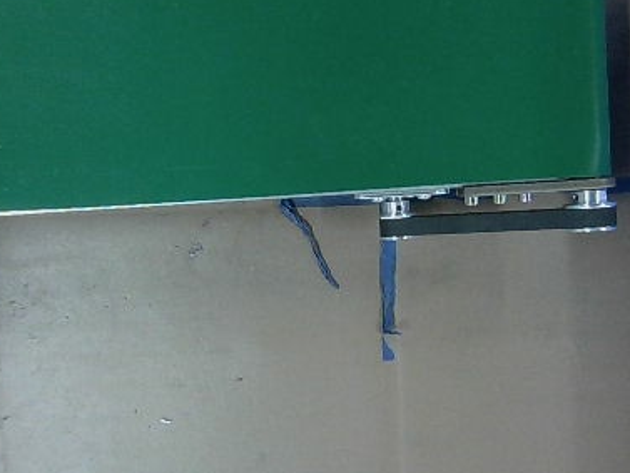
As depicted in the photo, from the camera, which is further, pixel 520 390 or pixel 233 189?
pixel 520 390

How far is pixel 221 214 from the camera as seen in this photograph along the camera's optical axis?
0.474m

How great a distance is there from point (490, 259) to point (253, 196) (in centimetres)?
16.2

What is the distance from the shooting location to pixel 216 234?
0.475 meters

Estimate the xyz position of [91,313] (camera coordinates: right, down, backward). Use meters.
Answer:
(-0.137, 0.047, -0.478)

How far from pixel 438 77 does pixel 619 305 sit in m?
0.191

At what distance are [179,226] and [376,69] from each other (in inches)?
6.24

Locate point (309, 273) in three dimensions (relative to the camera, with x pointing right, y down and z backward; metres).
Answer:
(-0.003, 0.023, -0.476)

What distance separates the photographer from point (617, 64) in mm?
466

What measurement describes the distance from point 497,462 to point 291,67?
273 millimetres

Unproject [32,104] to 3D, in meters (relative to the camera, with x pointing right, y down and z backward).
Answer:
(-0.144, -0.068, -0.400)

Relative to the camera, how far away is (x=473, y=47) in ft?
1.302

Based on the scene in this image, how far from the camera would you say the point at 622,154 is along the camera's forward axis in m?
0.470

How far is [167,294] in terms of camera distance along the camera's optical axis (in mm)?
477

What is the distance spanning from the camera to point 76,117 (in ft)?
1.313

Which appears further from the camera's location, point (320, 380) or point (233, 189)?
point (320, 380)

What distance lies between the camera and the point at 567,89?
397 millimetres

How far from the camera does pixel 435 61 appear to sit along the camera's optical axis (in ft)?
1.304

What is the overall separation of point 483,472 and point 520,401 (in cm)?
5.0

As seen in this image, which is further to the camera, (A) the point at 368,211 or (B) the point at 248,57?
(A) the point at 368,211

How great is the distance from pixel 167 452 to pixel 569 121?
306 mm
